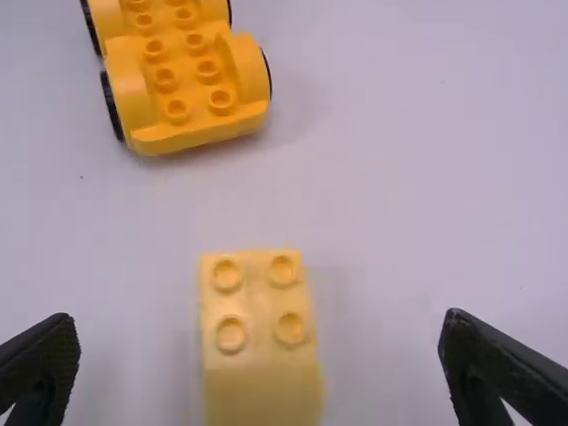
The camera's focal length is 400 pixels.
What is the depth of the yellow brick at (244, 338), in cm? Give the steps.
Real size ≈ 3.1 cm
Edge pixels: (200, 340), (317, 335)
Size in pixels = sqrt((317 - 200)^2 + (340 - 335)^2) = 117 px
Depth = focal length * real size / size in pixels = 400 * 3.1 / 117 = 10.6 cm
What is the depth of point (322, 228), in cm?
14.9
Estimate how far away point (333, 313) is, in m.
0.133
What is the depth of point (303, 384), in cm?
10.1
